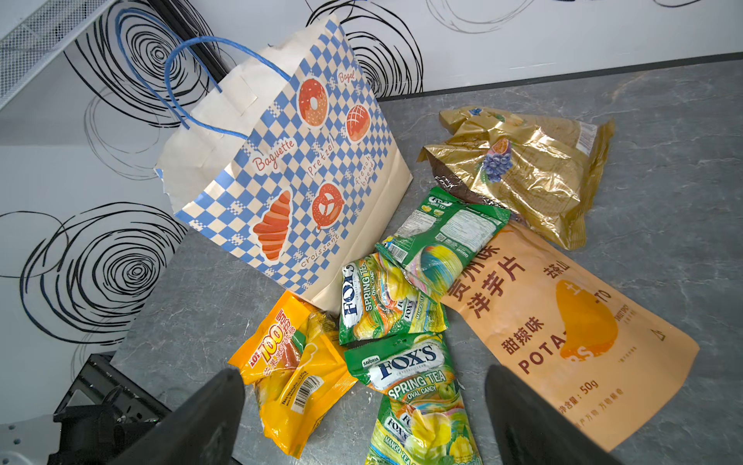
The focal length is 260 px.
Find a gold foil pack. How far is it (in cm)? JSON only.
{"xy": [527, 163], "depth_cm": 36.4}
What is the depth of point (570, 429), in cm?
6.3
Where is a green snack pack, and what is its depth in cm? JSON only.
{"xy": [447, 229], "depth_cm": 37.9}
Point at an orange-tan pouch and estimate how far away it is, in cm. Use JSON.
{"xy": [594, 352], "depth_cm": 25.9}
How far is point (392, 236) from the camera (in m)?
0.418
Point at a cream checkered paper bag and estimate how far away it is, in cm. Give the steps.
Position in the image: (292, 196)
Endpoints: (234, 255), (356, 62)
Span in the image = sqrt((356 - 234)^2 + (255 - 62)^2) = 228 px
Physical span: about 26.2 cm
Depth = focal length * physical span / span in the image = 260 * 26.2 / 228 = 29.9 cm
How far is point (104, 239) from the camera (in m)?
0.590
